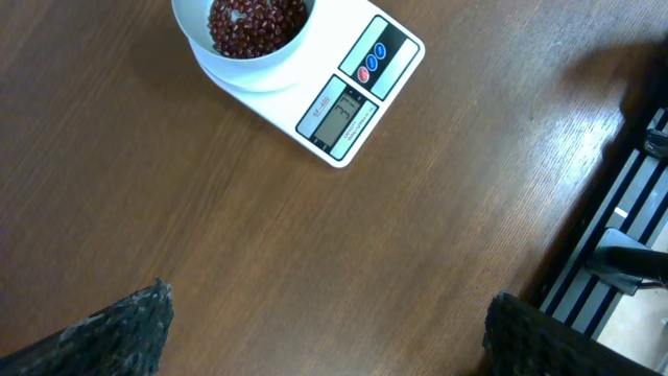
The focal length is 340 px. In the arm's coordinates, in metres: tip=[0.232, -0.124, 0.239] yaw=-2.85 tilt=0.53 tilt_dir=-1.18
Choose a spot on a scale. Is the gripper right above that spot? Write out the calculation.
Scale: pixel (324, 92)
Going straight down, the gripper lands at: (347, 238)
Gap right in the image ≈ -0.024 m
Gap up in the image ≈ 0.143 m
Image right, in the arm's axes = (cos(yaw), sin(yaw)) = (cos(-2.85), sin(-2.85)) = (-0.958, -0.287)
Image up, in the arm's axes = (-sin(yaw), cos(yaw)) = (0.287, -0.958)
Move = gap right × image right + gap up × image up = -0.024 × (-0.958, -0.287) + 0.143 × (0.287, -0.958) = (0.064, -0.130) m
New position = tip + move = (0.232, -0.124) + (0.064, -0.130) = (0.296, -0.254) m
Length of the move = √(0.064² + (-0.130)²) = 0.145 m
Lined up (within 0.02 m)? 0.145 ≥ 0.02, so no
